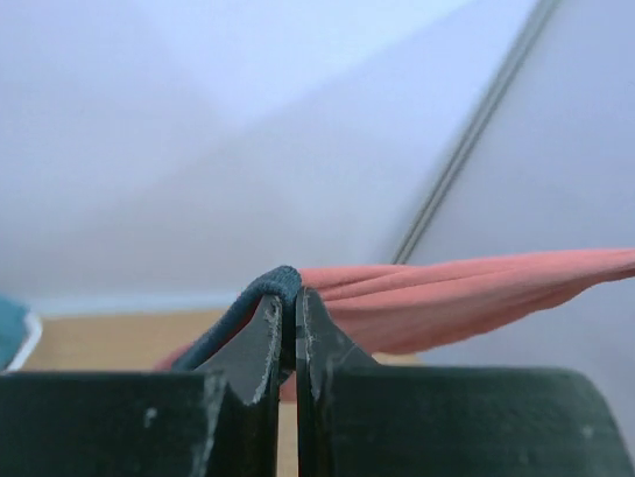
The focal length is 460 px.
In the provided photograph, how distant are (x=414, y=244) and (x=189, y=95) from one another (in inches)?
27.65

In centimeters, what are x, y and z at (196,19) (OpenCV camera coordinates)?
(-17.7, -31.9, 65.4)

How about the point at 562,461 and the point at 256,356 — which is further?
the point at 256,356

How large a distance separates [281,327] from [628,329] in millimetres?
895

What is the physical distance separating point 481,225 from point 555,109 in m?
0.28

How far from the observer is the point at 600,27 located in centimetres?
83.6

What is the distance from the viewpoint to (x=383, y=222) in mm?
1123

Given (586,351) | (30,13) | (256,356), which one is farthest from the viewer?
(586,351)

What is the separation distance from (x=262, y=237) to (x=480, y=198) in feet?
1.63

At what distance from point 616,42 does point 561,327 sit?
52.8cm

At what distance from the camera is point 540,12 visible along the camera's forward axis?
3.027 feet

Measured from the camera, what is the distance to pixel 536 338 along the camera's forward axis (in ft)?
3.07

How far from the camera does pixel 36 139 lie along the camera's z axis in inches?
25.46

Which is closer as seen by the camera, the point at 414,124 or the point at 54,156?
the point at 54,156

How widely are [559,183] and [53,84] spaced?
89.1 centimetres

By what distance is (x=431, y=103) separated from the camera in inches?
37.94

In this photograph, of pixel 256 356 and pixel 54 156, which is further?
pixel 54 156

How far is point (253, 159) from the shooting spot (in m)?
0.84

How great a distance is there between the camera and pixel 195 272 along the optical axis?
3.063 ft

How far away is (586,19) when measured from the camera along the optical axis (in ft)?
2.81

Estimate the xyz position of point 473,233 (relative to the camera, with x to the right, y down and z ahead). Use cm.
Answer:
(35.7, -1.1, 105.9)

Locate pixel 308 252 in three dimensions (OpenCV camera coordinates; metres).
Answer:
(-0.022, 0.032, 1.058)

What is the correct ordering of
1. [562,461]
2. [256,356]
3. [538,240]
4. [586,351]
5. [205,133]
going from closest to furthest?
[562,461] → [256,356] → [205,133] → [586,351] → [538,240]
